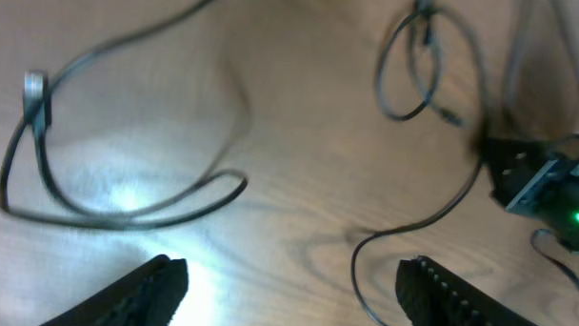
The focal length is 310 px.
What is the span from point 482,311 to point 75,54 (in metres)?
0.298

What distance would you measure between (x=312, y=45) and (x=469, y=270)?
35.8 cm

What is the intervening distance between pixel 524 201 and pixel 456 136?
0.105 metres

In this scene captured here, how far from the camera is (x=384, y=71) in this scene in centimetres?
32.1

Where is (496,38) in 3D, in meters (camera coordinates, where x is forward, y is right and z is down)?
(0.354, 0.241, -0.144)

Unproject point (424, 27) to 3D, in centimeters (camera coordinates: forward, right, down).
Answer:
(32.5, 14.3, -14.4)

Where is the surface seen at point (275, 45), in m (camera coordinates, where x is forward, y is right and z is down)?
(0.285, -0.013, -0.108)

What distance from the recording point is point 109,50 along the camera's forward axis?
0.249 metres

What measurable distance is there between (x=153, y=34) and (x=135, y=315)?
0.242 meters

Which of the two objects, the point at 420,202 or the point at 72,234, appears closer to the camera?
the point at 72,234

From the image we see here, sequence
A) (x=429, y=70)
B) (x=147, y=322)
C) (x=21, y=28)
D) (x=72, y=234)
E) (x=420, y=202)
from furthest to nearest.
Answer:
(x=420, y=202) > (x=429, y=70) > (x=72, y=234) > (x=21, y=28) > (x=147, y=322)

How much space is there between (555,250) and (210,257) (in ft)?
1.649

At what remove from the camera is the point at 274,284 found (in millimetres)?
331

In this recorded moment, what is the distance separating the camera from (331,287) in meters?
0.352

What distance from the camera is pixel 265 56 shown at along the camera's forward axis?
0.284 meters

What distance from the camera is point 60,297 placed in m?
0.272

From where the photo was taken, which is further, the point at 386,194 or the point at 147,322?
the point at 386,194

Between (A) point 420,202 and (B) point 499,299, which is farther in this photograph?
(B) point 499,299

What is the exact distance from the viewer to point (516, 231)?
0.424 m

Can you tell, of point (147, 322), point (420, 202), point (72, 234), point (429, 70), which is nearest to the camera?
point (147, 322)

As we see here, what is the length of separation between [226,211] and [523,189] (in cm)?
28.0

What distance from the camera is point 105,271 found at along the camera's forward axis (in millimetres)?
279

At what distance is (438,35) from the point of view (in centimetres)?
33.2
